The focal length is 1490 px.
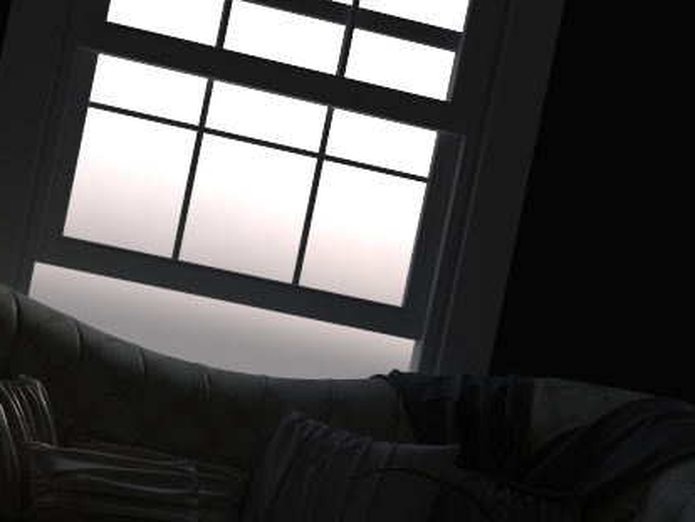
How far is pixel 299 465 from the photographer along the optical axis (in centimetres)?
422

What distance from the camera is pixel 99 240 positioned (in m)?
4.97

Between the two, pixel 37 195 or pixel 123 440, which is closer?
pixel 123 440

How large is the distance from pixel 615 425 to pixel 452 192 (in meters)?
1.19

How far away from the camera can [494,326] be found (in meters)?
5.23

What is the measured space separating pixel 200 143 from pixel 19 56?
2.22 feet

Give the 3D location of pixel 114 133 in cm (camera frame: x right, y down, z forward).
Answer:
(-78, -43, 499)

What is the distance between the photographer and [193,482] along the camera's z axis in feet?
13.2

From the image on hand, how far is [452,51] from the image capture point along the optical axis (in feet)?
17.3

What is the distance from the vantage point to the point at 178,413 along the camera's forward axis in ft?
14.3

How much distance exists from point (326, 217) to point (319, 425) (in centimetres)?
106

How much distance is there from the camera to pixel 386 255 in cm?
524

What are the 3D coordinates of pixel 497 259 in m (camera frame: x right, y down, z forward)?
(0.51, 0.00, 5.23)

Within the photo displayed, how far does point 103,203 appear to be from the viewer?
4.98 m

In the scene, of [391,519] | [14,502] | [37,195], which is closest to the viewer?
[14,502]

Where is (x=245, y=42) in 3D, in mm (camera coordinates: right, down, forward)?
(-345, -731, 5065)

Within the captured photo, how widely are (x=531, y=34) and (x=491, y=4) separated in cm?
17

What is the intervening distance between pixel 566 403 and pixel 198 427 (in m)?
1.10

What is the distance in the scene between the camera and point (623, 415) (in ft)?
14.4

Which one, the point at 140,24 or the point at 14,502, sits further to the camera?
the point at 140,24

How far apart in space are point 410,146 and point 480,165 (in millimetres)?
251

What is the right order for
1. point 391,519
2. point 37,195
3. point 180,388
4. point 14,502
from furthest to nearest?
point 37,195
point 180,388
point 391,519
point 14,502
